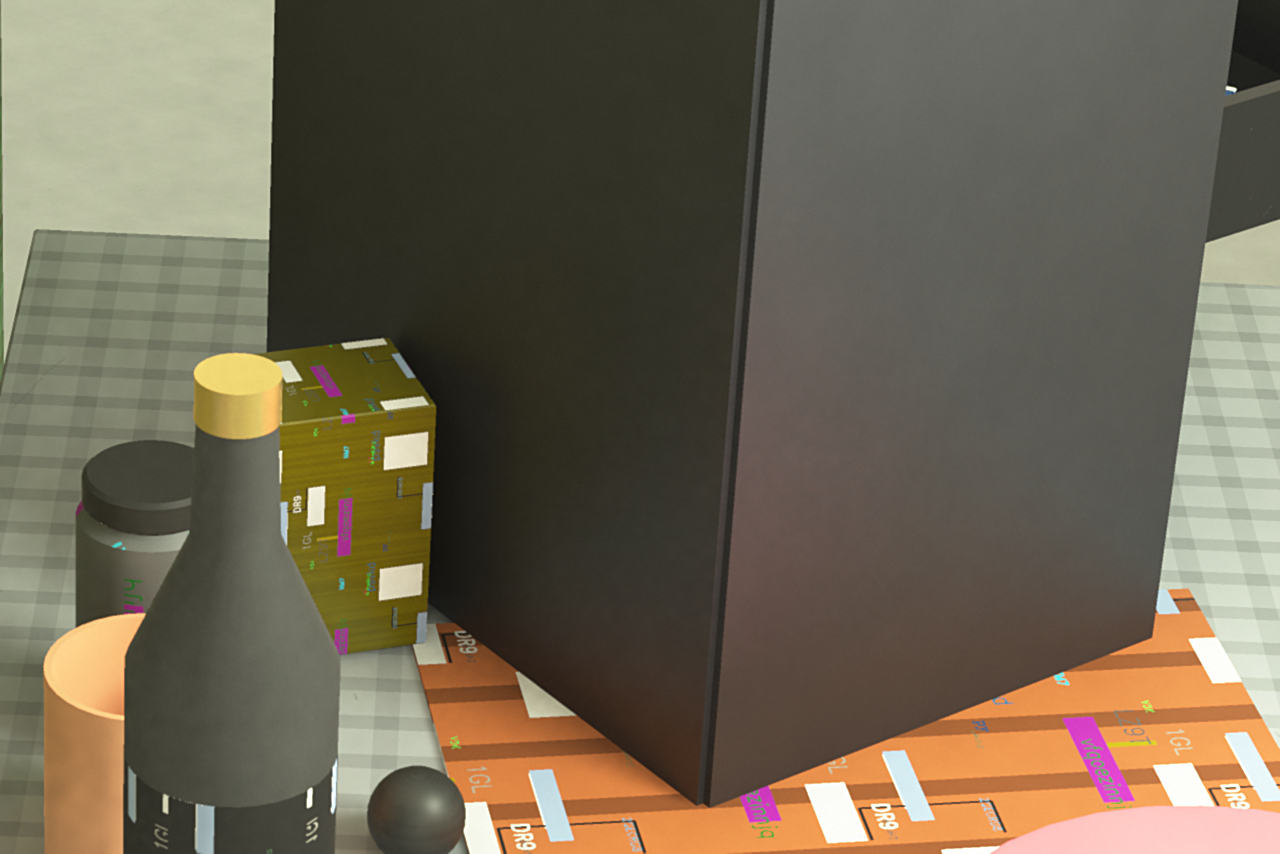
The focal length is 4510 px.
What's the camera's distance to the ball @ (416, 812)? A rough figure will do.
The ball @ (416, 812) sits about 1.8 metres away.
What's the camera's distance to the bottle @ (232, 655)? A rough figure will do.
The bottle @ (232, 655) sits about 1.6 metres away.
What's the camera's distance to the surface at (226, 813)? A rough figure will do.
The surface at (226, 813) sits about 1.6 metres away.
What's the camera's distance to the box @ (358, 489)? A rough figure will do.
The box @ (358, 489) sits about 1.9 metres away.
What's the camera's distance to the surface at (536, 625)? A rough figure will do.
The surface at (536, 625) sits about 1.9 metres away.
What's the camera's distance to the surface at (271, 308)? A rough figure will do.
The surface at (271, 308) sits about 2.0 metres away.
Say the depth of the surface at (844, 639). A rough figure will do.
Roughly 1.9 metres.
